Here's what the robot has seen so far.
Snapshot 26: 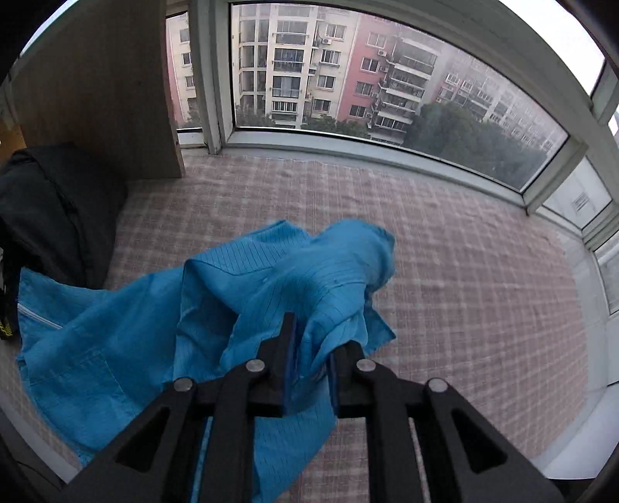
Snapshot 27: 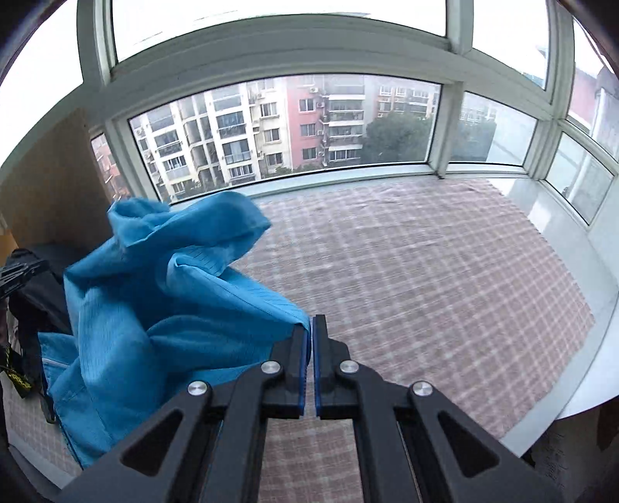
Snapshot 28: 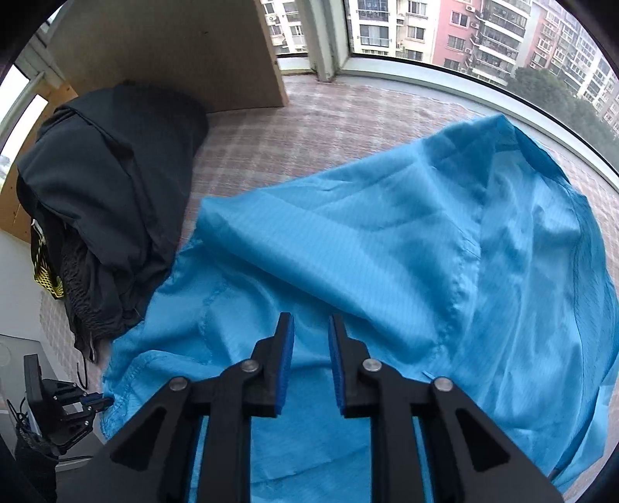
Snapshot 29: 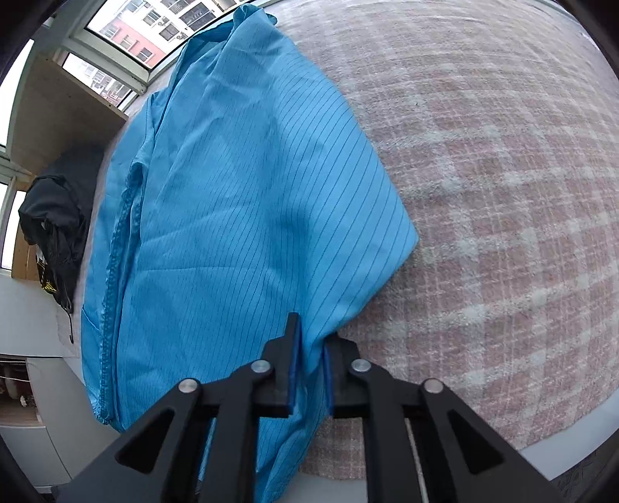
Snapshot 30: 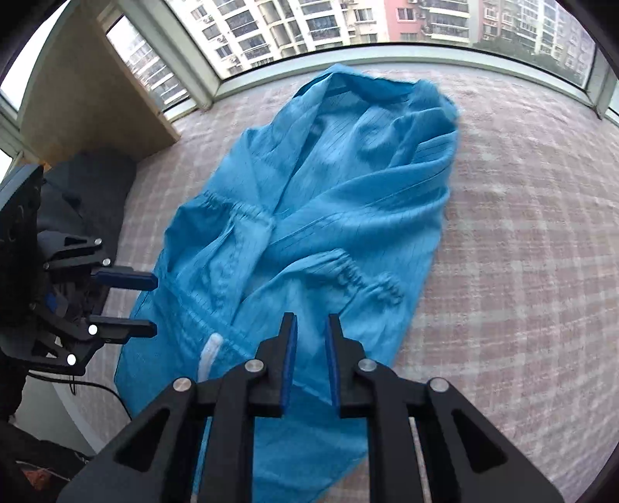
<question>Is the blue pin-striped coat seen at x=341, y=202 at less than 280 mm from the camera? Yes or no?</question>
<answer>yes</answer>
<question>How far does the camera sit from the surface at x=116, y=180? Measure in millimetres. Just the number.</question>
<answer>320</answer>
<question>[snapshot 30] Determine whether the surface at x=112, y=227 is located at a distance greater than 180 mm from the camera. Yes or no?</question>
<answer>yes</answer>
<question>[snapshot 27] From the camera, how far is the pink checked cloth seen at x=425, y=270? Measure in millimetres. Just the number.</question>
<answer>423</answer>
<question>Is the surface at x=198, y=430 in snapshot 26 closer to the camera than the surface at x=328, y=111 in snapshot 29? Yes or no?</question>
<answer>yes</answer>
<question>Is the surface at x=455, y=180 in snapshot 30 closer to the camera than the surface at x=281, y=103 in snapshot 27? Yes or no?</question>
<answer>yes</answer>
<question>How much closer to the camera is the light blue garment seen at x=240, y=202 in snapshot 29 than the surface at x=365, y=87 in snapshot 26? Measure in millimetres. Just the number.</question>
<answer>201</answer>
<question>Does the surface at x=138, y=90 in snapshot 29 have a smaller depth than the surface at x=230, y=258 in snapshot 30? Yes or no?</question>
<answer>no</answer>
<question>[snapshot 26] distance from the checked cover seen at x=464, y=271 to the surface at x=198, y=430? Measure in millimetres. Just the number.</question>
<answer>423</answer>
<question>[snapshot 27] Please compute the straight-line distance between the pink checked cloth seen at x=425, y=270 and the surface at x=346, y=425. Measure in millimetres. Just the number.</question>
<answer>313</answer>
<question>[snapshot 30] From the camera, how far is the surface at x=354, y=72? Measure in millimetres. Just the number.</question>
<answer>199</answer>
